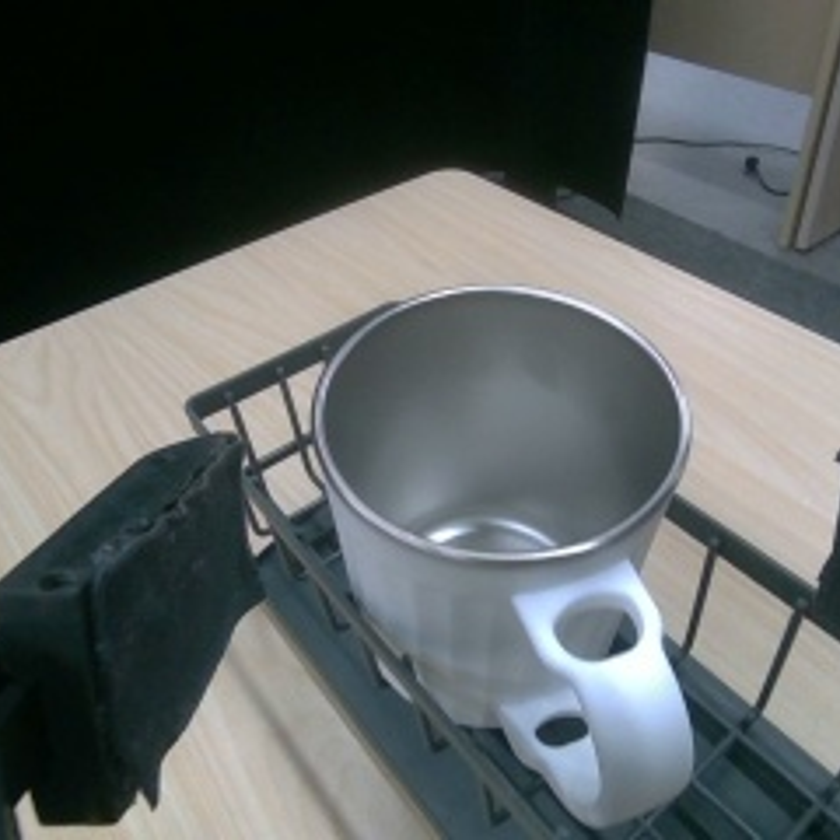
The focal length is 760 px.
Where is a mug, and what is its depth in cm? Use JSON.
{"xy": [498, 509], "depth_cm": 25.5}
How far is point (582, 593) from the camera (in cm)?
15.6
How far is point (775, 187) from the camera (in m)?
1.916
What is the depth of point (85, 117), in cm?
77.8
